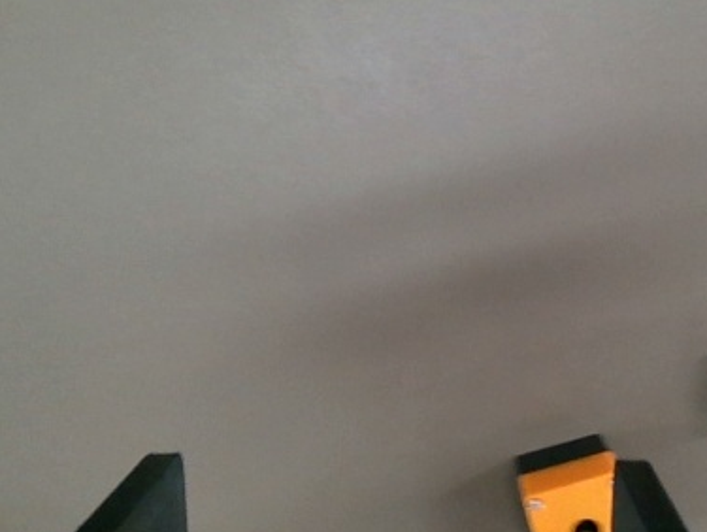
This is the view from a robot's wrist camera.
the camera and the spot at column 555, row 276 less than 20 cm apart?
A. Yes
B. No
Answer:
B
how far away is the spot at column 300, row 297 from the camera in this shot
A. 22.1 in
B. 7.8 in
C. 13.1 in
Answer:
A
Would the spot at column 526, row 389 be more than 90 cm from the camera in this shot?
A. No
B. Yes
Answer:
A
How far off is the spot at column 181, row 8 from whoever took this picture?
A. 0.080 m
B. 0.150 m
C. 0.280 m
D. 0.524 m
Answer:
D
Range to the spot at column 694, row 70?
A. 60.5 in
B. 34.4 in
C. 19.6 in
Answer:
C
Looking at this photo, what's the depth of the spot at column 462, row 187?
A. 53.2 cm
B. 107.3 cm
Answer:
A
